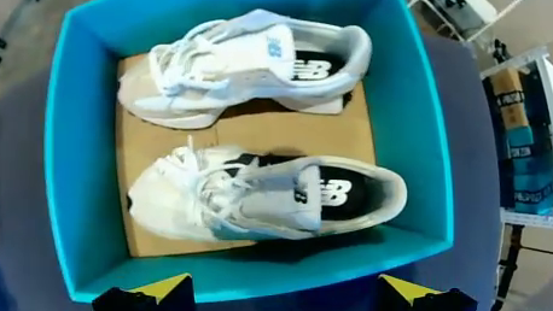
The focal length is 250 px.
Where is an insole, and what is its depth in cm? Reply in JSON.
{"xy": [313, 65], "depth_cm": 27.6}
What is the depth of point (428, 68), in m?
0.21
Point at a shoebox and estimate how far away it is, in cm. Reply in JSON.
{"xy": [126, 22], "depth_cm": 20.6}
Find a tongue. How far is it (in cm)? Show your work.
Pixel: (286, 200)
Edge pixels: (245, 197), (320, 197)
Apparent span = 320 - 245 = 75 px
True span ≈ 6.3 cm
Depth = focal length × true span / apparent span = 250 × 6.3 / 75 = 21.0 cm
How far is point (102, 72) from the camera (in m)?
0.24
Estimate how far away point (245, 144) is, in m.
0.31
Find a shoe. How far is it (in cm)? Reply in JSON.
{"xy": [262, 53], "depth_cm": 21.5}
